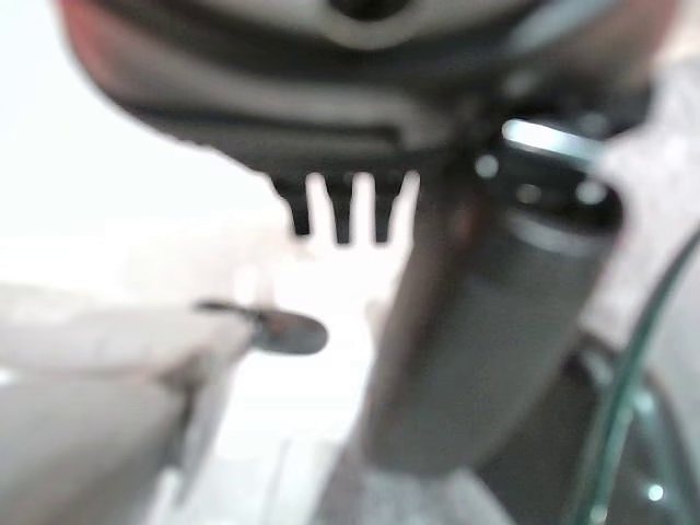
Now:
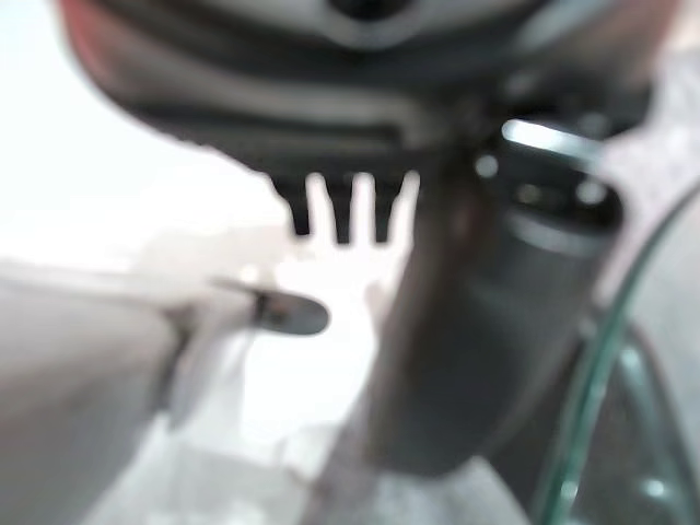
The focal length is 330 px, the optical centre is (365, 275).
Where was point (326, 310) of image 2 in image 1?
[325, 329]
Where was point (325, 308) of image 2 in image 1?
[324, 327]
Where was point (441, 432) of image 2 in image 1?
on the gripper
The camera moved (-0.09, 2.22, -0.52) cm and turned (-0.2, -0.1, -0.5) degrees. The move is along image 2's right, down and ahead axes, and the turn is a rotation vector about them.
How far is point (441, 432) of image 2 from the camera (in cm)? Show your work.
Same point in image 1: it moves with the camera, so can't triangulate
Depth ~ 8.2 cm
